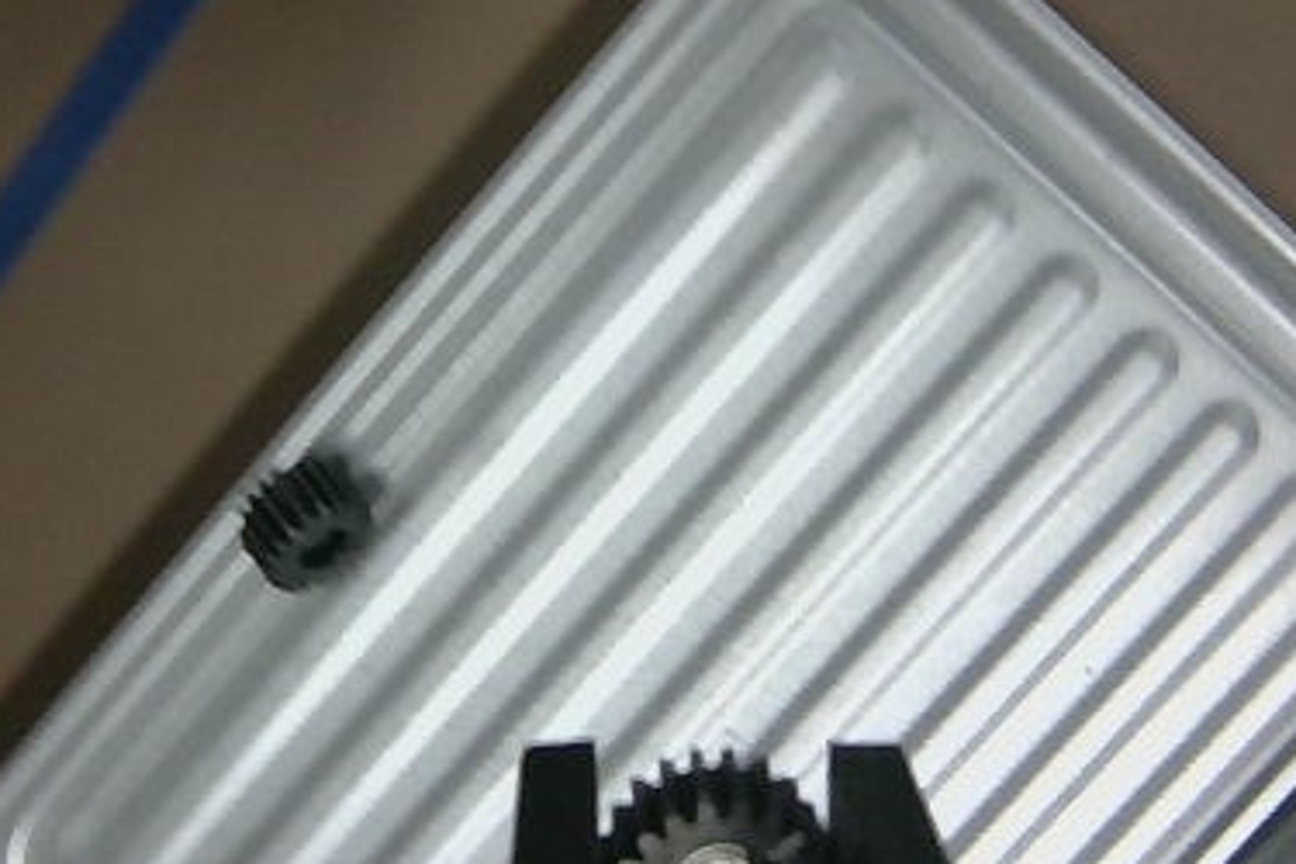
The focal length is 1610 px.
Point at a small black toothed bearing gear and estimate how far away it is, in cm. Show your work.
Position in the image: (305, 513)
Edges: (256, 559), (359, 482)
Size in pixels = √((359 - 256)² + (559 - 482)²) = 129 px
Actual size ≈ 2.1 cm
Depth = focal length · actual size / size in pixels = 1610 · 2.1 / 129 = 26.2 cm
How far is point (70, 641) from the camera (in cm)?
29.6
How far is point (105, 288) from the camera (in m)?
0.288
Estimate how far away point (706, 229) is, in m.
0.285
